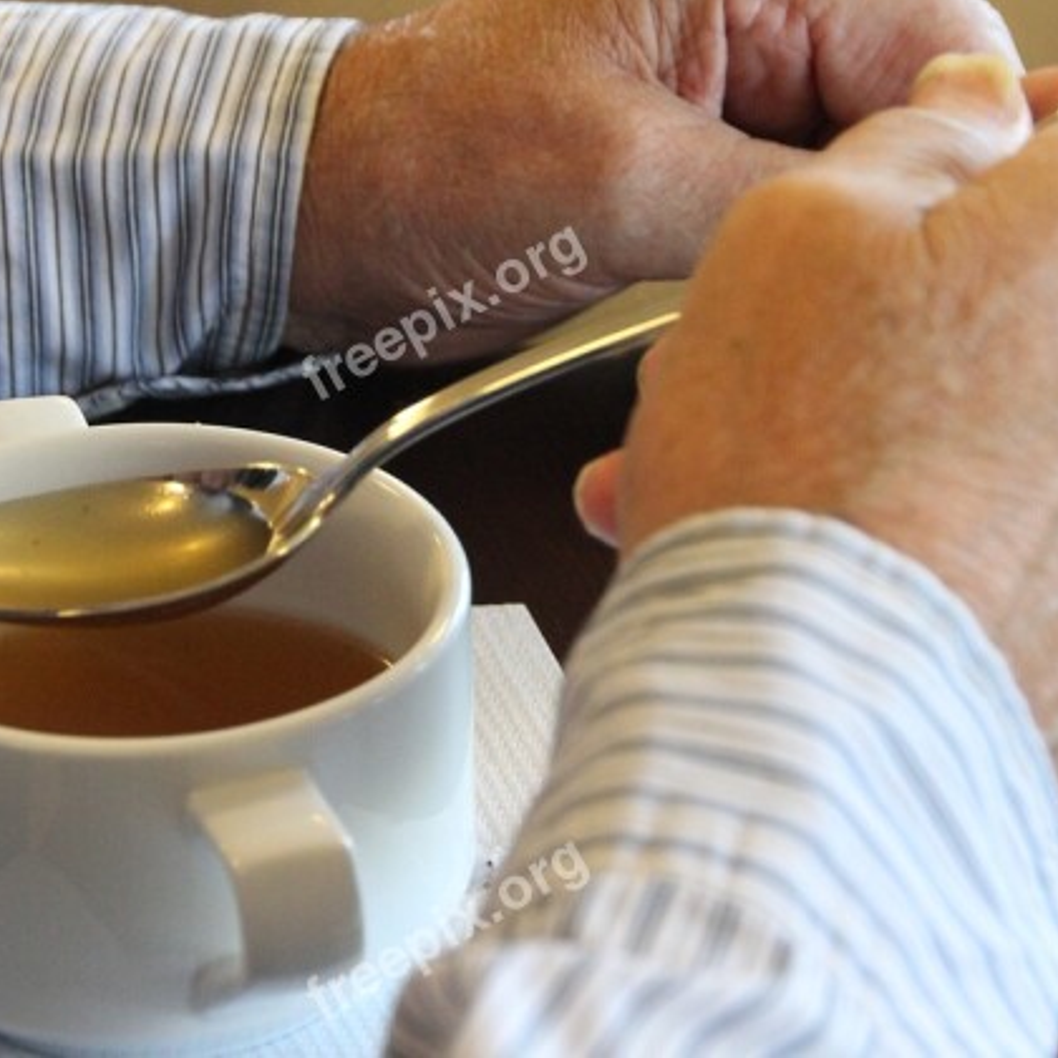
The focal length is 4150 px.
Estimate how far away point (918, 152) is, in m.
0.60
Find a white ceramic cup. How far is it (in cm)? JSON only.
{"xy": [142, 817], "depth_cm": 57.3}
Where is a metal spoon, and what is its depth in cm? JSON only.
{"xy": [210, 505], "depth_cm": 65.0}
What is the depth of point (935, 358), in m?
0.56
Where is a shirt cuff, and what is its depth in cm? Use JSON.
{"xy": [779, 822], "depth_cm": 51.5}
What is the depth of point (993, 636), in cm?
54.7
